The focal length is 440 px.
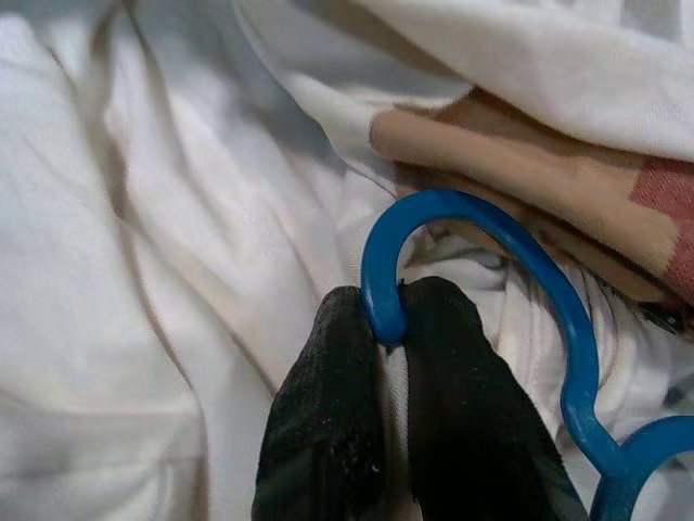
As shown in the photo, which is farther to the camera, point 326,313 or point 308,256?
point 308,256

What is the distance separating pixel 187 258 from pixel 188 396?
1.38 inches

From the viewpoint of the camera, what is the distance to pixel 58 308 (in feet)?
0.317

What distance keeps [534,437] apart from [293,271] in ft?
0.227

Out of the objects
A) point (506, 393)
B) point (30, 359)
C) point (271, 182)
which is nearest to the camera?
point (506, 393)

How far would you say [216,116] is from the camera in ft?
0.449

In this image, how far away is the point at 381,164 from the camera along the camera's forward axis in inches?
4.32

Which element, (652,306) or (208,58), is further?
(208,58)

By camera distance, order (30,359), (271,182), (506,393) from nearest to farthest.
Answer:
(506,393) < (30,359) < (271,182)

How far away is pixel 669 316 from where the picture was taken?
0.095 m

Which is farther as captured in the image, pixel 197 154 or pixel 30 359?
pixel 197 154

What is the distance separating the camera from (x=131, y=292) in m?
0.101

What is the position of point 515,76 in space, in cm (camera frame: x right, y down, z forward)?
(3.4, -3.7, 8.9)

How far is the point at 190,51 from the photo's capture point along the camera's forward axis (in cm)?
14.6

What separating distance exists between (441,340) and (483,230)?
0.040m

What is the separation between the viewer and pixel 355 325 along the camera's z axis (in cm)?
7.8

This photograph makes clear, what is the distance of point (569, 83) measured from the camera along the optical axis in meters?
0.088

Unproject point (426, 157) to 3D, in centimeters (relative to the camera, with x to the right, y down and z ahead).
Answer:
(1.7, -2.1, 9.3)

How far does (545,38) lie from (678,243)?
0.154 ft

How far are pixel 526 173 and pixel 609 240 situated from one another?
2.2cm

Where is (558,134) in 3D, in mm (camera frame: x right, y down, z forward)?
(47, -27, 96)

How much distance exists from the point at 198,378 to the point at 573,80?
0.100 metres

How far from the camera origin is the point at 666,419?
98 millimetres
